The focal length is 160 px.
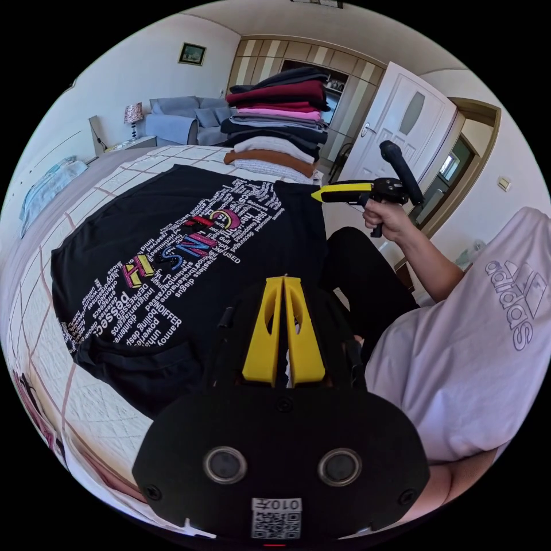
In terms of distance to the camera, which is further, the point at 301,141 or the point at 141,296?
the point at 301,141

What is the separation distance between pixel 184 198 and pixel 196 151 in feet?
1.890

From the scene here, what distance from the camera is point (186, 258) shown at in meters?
0.277

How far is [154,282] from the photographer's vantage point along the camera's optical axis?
0.771 feet

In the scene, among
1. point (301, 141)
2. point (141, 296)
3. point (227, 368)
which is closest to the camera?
point (227, 368)

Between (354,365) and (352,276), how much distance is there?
0.426m

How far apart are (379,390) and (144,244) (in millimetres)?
551

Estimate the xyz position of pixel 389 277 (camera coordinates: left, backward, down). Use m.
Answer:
(-0.337, -0.418, -0.013)

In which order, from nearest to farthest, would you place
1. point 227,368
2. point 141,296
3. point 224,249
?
point 227,368 < point 141,296 < point 224,249

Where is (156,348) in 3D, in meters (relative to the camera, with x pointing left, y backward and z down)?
(0.176, -0.182, 0.097)

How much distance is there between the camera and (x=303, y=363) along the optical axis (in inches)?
2.60

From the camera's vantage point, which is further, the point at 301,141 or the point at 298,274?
the point at 301,141

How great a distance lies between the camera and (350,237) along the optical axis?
49.4 cm

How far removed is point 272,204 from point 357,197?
0.819ft

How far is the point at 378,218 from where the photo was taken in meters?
0.257

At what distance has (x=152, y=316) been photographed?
0.205 m

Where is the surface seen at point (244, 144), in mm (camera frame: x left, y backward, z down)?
(128, -473, -524)

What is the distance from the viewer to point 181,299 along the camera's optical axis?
233 mm

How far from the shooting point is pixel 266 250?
0.338 m

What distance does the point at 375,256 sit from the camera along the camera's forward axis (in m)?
0.454

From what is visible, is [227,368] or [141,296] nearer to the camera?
[227,368]

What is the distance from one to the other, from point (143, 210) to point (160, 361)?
1.273 feet

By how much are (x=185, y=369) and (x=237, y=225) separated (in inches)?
11.99
